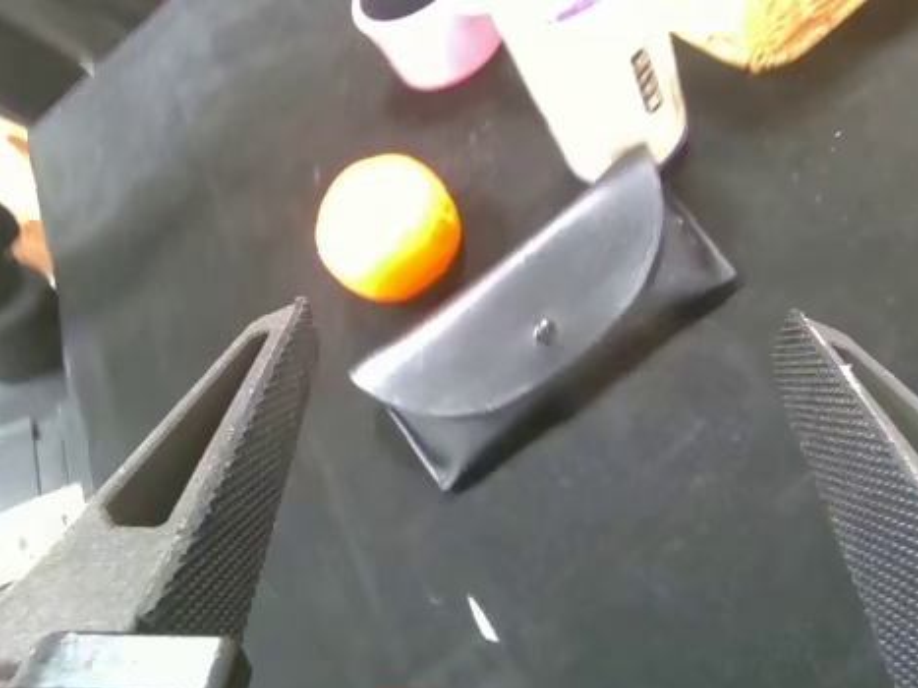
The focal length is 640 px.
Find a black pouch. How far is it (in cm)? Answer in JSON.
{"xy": [622, 266], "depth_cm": 27.0}
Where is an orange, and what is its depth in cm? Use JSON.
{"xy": [390, 225], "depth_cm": 31.8}
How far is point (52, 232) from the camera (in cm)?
56.7
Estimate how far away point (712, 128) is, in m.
0.314
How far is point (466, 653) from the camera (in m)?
0.264
